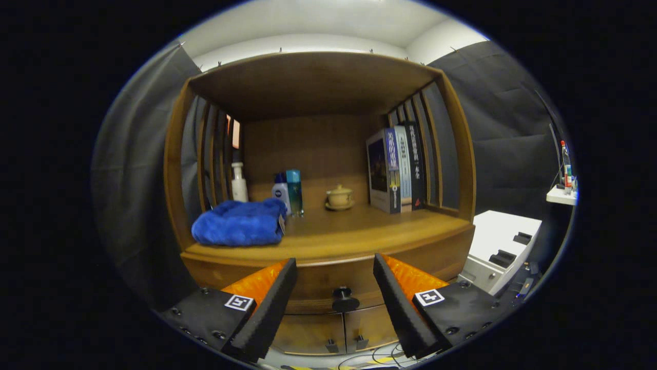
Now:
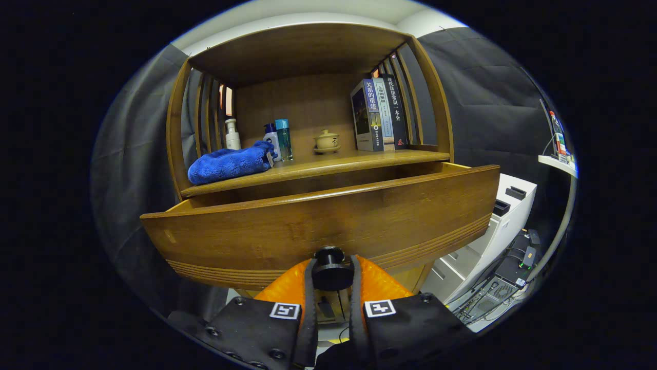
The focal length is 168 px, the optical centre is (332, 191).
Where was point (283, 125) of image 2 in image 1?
[294, 178]
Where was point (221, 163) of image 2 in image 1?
[229, 230]
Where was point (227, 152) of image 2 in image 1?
[234, 208]
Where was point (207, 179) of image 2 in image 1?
[214, 243]
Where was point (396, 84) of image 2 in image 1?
[418, 132]
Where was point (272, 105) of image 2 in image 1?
[282, 146]
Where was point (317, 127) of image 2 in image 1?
[329, 178]
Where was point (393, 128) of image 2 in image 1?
[412, 187]
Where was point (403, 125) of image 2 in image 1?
[423, 183]
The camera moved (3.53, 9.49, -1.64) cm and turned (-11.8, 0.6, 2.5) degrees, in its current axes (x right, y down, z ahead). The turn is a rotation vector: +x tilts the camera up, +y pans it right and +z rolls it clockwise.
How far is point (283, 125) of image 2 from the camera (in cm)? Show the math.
Same point in image 1: (294, 178)
Lens distortion: too large to triangulate
Estimated depth ≈ 46.5 cm
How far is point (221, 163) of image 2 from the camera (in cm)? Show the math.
Same point in image 1: (229, 230)
Lens distortion: too large to triangulate
Estimated depth ≈ 26.7 cm
